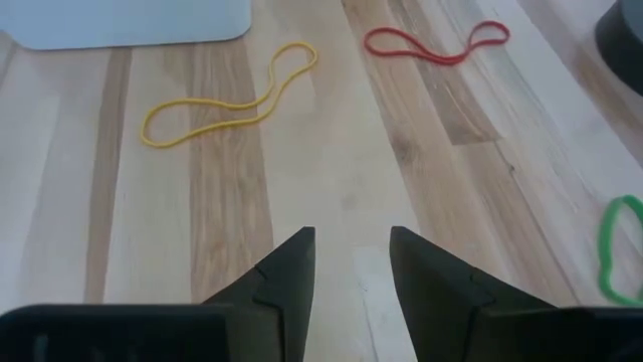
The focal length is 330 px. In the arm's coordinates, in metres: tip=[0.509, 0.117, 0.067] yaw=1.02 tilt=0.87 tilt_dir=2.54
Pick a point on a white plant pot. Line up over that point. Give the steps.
White plant pot: pixel (47, 24)
Spot straight below the gripper: (333, 287)
Gap right in the image ≈ -0.205 m
Gap up in the image ≈ 0.172 m
Image right, in the arm's axes = (cos(yaw), sin(yaw)) = (cos(1.02), sin(1.02)) = (0.523, 0.852)
Image up, in the arm's axes = (-sin(yaw), cos(yaw)) = (-0.852, 0.523)
Move = gap right × image right + gap up × image up = -0.205 × (0.523, 0.852) + 0.172 × (-0.852, 0.523) = (-0.254, -0.085) m
New position = tip + move = (0.509, 0.117) + (-0.254, -0.085) = (0.255, 0.032) m
Distance to move = √((-0.254)² + (-0.085)²) = 0.268 m
Lined up before moving (within 0.02 m)? 0.268 ≥ 0.02, so no
